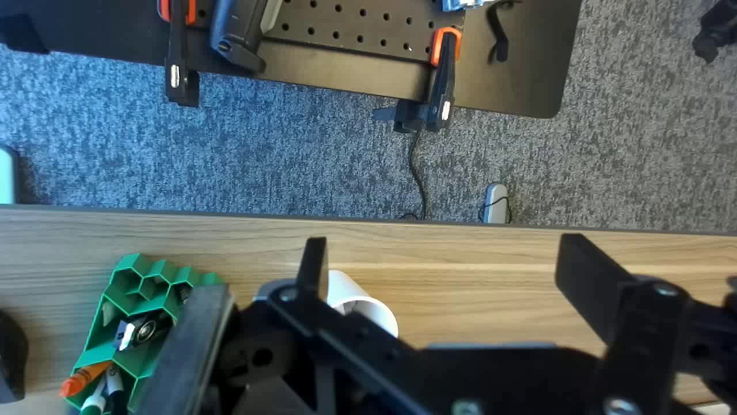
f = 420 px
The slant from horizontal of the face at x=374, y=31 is 2 deg.
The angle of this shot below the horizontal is 70 deg.
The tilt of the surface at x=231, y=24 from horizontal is 8 deg.
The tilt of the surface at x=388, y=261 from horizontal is 0 deg.
